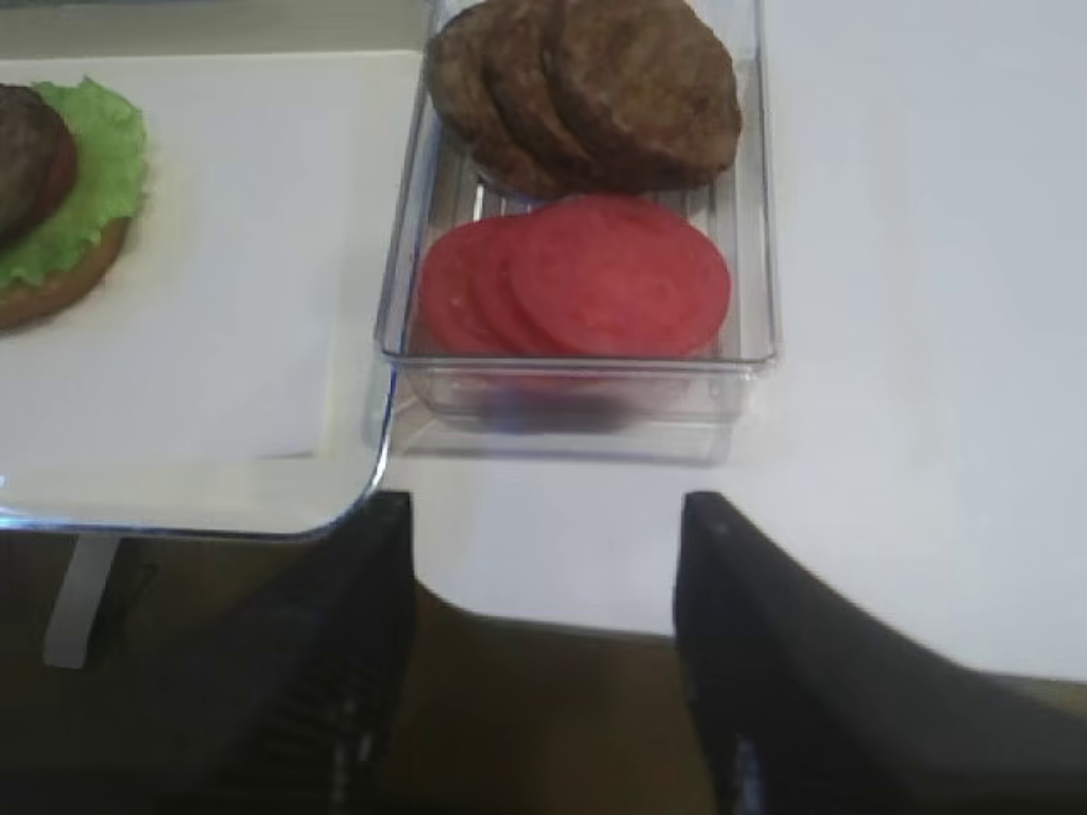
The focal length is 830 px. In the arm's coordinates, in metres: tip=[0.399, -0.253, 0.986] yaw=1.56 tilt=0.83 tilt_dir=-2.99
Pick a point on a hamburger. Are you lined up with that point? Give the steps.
Hamburger: at (73, 143)
Going straight down, the gripper lands at: (628, 669)
Error right in the picture ≈ -0.224 m
Error up in the picture ≈ 0.212 m
Picture right, in the arm's axes = (cos(yaw), sin(yaw)) = (cos(1.56), sin(1.56)) = (0.011, 1.000)
Picture up, in the arm's axes = (-sin(yaw), cos(yaw)) = (-1.000, 0.011)
Move = error right × picture right + error up × picture up = -0.224 × (0.011, 1.000) + 0.212 × (-1.000, 0.011) = (-0.214, -0.222) m
Goal = tip + move = (0.399, -0.253) + (-0.214, -0.222) = (0.185, -0.475) m
Distance to move = √((-0.214)² + (-0.222)²) = 0.308 m
Lined up (within 0.02 m)? 0.308 ≥ 0.02, so no
